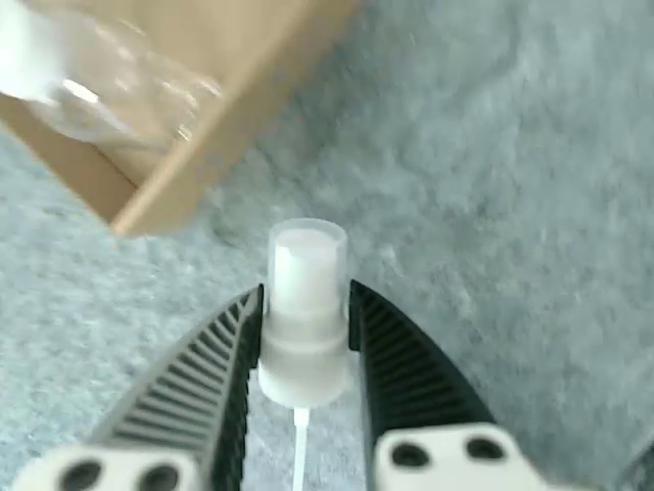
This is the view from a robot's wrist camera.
Let me know the depth of the point at 218,51. In cm, please. Reply in plain English. Around 22.7 centimeters.
The point at 39,209 is how far from the camera? In cm, please. Reply in plain English. Maybe 25.9 centimeters.
What's the depth to the point at 307,349? In cm, please. Reply in plain English. That's 12.1 centimeters.
How much distance lies between the point at 307,349 and the point at 367,138, point to point? In cm, please. Reply in plain English. Around 12.7 centimeters.
depth from camera for the point at 292,95
In cm, please. Reply in plain English. Maybe 22.2 centimeters.
Does the point at 367,138 fall at a range of less than 9 centimeters from the camera? no
Distance between the point at 251,148 and the point at 39,209 please
In cm, please. Reply in plain English. Estimated: 13.0 centimeters.
